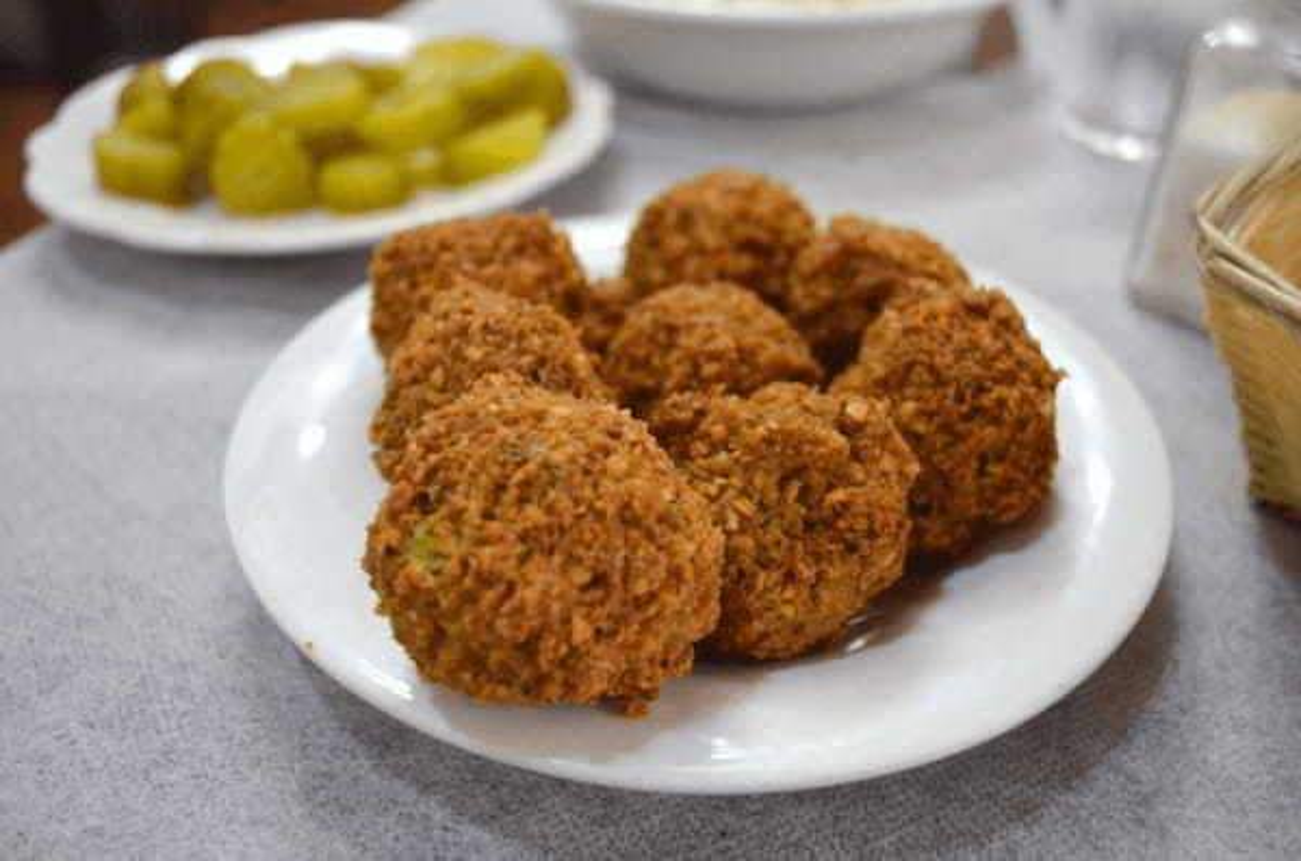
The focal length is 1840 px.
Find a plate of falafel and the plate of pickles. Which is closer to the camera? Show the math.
Plate of falafel: at (701, 491), depth ≈ 35.1 cm
Plate of pickles: at (315, 139), depth ≈ 50.6 cm
Comparison: 35.1 < 50.6
Answer: plate of falafel
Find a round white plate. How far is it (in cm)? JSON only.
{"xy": [727, 710], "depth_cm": 33.3}
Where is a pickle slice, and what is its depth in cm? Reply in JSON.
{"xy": [413, 120], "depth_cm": 50.6}
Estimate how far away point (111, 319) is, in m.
0.475
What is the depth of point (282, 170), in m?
0.492
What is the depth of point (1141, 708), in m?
0.364
